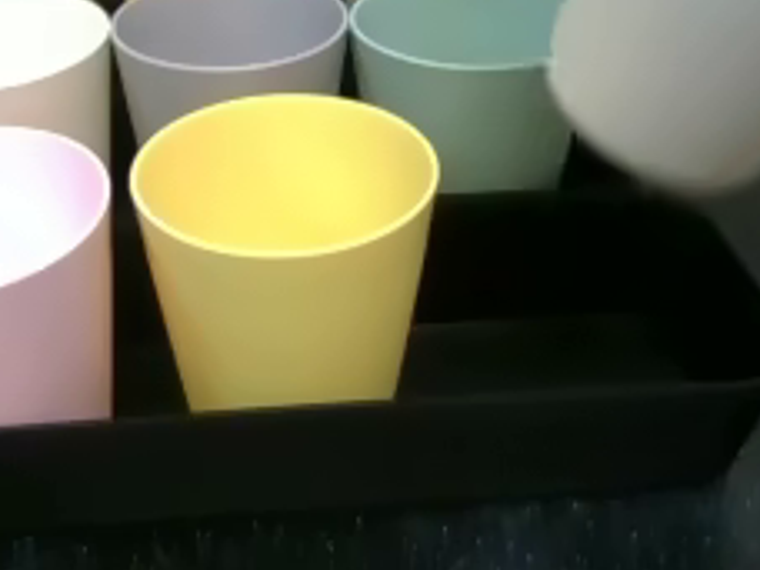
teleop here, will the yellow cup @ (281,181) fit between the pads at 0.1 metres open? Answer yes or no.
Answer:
yes
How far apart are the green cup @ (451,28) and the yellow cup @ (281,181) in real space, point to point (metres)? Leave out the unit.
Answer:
0.124
